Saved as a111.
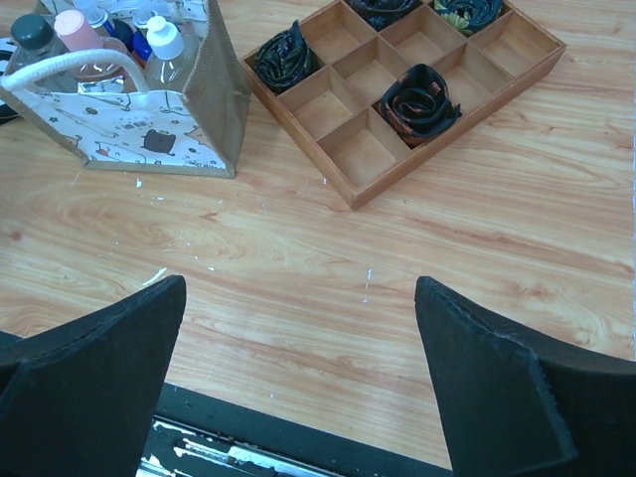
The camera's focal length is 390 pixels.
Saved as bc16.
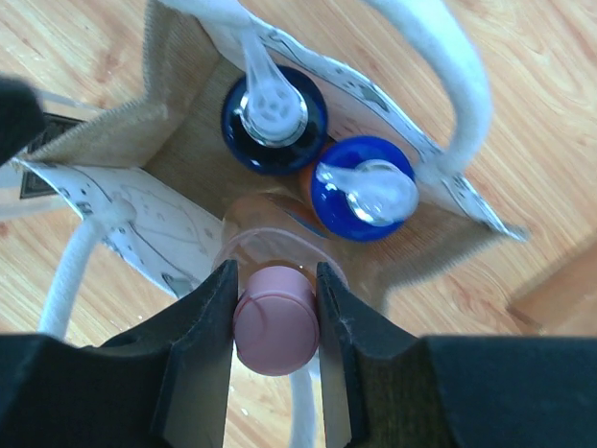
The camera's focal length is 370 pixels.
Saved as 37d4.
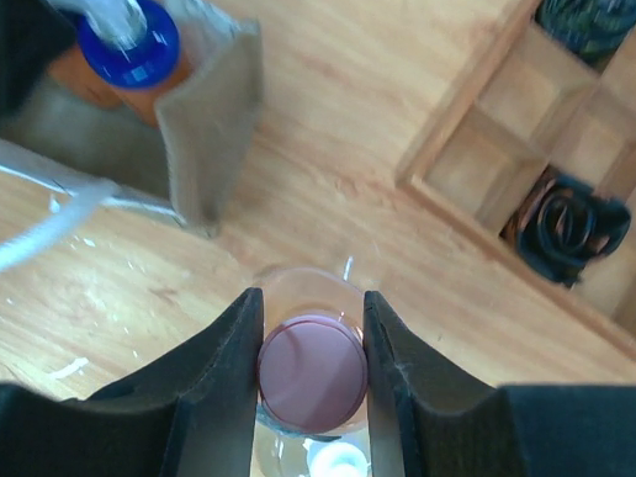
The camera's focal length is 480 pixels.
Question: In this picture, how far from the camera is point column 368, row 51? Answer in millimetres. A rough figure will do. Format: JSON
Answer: {"value_mm": 432}

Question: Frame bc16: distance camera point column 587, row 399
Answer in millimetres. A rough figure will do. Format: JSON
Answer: {"value_mm": 31}

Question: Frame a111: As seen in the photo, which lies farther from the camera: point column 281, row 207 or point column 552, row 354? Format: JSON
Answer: {"value": "point column 281, row 207"}

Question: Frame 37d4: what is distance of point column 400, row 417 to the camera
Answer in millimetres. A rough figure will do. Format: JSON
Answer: {"value_mm": 67}

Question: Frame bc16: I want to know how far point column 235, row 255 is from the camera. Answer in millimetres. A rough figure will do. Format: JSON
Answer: {"value_mm": 161}

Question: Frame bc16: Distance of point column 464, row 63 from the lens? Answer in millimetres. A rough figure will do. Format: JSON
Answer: {"value_mm": 90}

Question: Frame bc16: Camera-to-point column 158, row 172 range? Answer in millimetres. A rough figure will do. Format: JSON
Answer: {"value_mm": 318}

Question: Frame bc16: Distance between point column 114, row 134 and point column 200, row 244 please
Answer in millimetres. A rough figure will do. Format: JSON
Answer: {"value_mm": 90}

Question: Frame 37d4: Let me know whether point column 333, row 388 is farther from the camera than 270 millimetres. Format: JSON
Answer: {"value": false}

